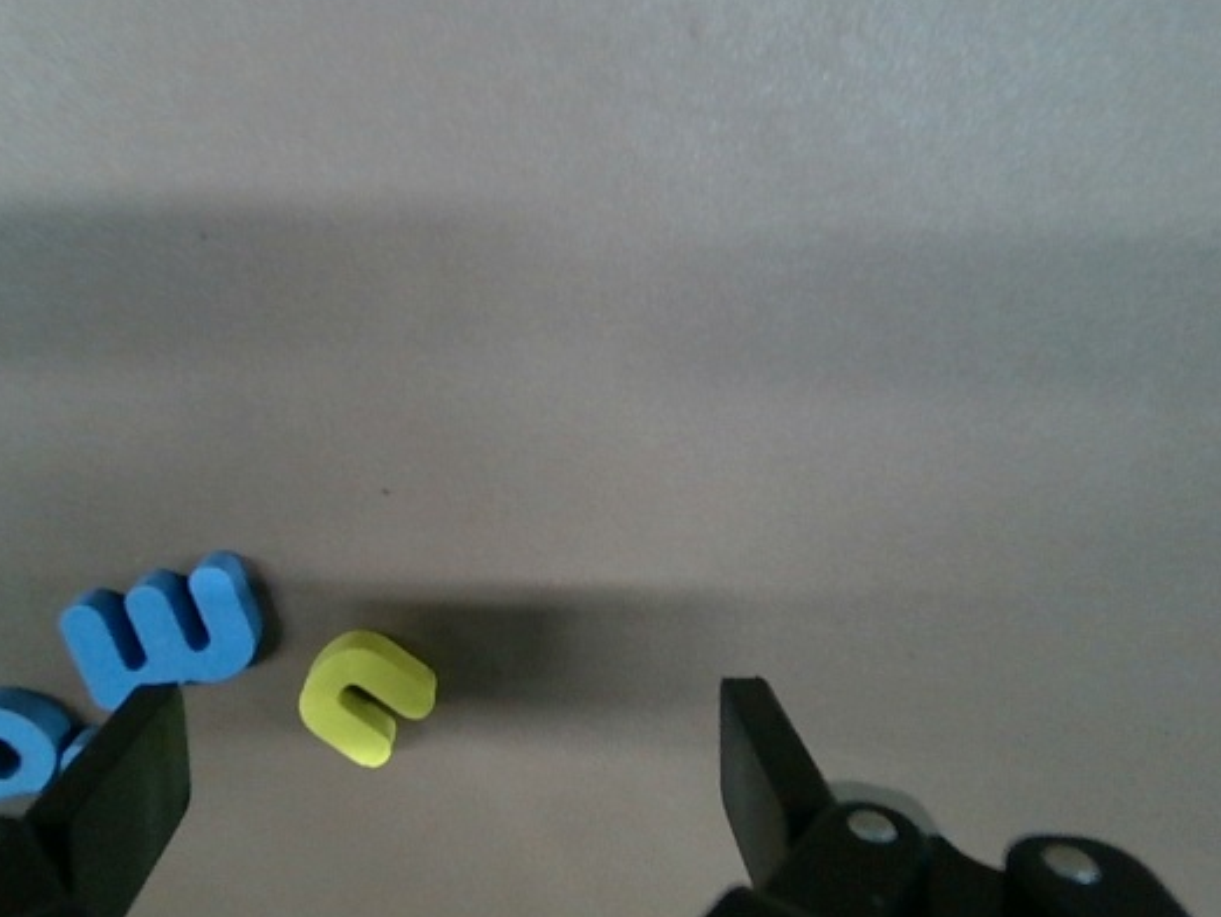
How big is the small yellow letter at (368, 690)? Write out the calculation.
True size: about 2.5 cm
Opposite edges: (329, 746), (399, 647)
Size in the image = sqrt((399 - 329)^2 + (746 - 647)^2) = 121 px
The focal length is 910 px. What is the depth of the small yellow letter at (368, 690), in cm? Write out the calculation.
Depth = focal length * true size / size in the image = 910 * 2.5 / 121 = 18.8 cm
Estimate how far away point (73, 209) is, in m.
0.170
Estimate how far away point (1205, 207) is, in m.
0.176
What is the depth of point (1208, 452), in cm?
18.7
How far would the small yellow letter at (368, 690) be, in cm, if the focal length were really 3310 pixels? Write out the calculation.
Depth = focal length * true size / size in the image = 3310 * 2.5 / 121 = 68.4 cm
